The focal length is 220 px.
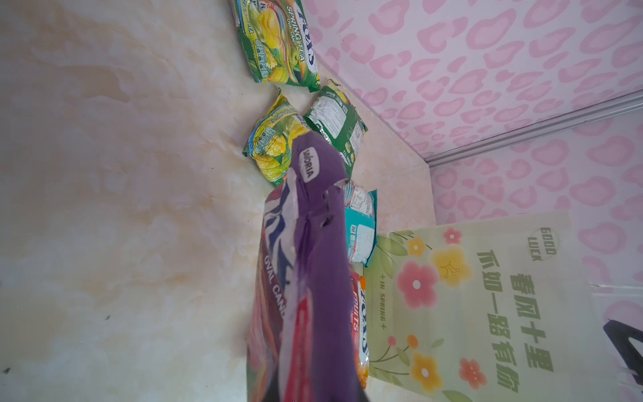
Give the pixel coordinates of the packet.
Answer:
[313, 244]

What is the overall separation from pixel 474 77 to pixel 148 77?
615mm

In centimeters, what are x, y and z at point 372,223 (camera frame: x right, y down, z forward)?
(10.4, 3.7, 39.4)

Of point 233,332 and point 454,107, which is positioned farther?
point 454,107

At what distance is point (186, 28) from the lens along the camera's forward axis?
0.828ft

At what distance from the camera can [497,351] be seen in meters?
0.249

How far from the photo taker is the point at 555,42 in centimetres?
43.1

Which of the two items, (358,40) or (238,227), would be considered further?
(358,40)

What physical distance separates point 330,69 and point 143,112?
1.208 feet

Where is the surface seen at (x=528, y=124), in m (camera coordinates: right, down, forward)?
(0.627, -0.208, 0.654)

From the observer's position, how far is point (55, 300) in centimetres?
15.2

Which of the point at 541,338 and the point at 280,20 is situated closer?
the point at 541,338

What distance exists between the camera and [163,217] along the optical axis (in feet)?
0.672

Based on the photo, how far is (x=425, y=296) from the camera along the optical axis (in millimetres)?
320

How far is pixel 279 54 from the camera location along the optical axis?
1.046ft

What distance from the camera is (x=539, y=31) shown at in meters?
0.412

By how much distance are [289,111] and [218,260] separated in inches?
7.75

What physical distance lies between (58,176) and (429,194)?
0.830m
